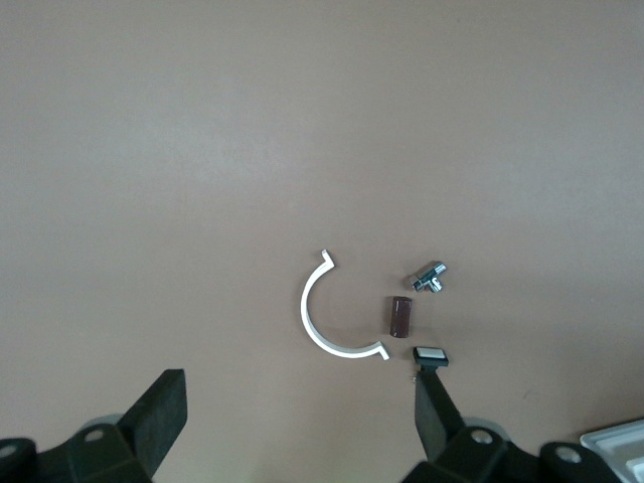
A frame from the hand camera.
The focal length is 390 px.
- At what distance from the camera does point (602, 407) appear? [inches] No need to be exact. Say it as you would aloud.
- Twenty-five inches
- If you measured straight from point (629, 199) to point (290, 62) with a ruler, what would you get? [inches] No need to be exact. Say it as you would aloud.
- Twenty-two inches
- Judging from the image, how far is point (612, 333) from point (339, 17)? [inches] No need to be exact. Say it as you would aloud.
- Twenty-six inches
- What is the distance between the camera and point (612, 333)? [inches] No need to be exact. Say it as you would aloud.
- Twenty-five inches
